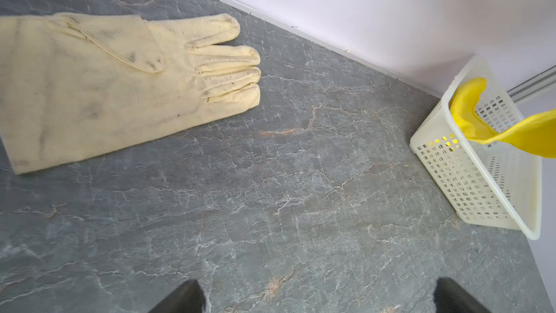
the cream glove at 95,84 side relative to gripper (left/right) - left
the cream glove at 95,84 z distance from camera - 22.3 cm
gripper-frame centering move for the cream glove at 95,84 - left by 20.7 cm and up by 4.8 cm
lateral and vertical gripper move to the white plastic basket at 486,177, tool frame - right by 26.8 cm and down by 9.5 cm
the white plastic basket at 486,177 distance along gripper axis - 24.6 cm
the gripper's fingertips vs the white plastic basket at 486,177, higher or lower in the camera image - lower
